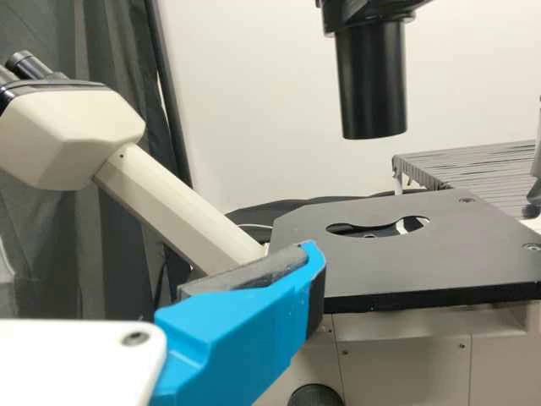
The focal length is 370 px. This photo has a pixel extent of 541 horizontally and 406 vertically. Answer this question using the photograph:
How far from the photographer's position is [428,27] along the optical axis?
0.93m

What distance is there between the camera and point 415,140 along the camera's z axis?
1.01 metres

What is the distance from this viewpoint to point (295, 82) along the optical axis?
1.03 metres

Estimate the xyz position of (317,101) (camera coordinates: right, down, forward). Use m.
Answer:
(0.130, -0.284, 1.032)

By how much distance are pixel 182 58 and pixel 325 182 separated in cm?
54.6

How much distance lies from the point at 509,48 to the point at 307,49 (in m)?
0.49

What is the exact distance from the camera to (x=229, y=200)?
116.4 centimetres

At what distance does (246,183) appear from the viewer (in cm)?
113.8

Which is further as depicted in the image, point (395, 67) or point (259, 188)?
point (259, 188)

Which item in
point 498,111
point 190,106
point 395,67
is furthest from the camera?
point 190,106

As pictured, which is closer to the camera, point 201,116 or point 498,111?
point 498,111

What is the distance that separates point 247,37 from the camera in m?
1.02

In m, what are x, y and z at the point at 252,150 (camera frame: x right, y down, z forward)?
(-0.055, -0.160, 1.105)

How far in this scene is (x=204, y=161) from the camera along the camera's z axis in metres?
1.15

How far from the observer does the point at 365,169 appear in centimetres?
105.5

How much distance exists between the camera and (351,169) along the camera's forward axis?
1.06 metres

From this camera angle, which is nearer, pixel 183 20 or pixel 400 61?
pixel 400 61

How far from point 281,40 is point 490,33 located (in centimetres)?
51.8

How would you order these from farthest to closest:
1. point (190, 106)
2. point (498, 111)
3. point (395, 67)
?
1. point (190, 106)
2. point (498, 111)
3. point (395, 67)

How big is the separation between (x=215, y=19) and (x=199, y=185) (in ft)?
1.57

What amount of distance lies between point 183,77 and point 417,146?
0.69m

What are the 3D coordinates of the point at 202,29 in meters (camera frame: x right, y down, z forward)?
(-0.190, -0.486, 1.035)

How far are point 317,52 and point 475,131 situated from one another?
46.7 centimetres
